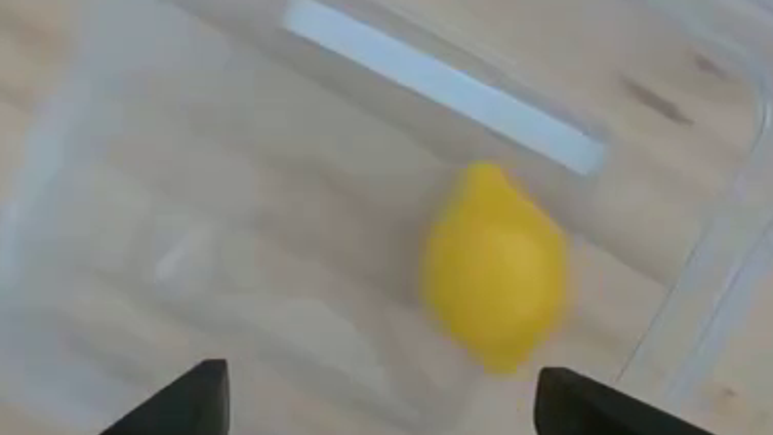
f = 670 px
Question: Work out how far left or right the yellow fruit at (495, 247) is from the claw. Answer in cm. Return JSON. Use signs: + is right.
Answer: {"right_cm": 4.3}

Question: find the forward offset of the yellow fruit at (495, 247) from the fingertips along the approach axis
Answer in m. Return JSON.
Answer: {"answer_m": 0.092}

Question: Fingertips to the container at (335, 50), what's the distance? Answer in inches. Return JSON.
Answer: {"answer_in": 5.8}

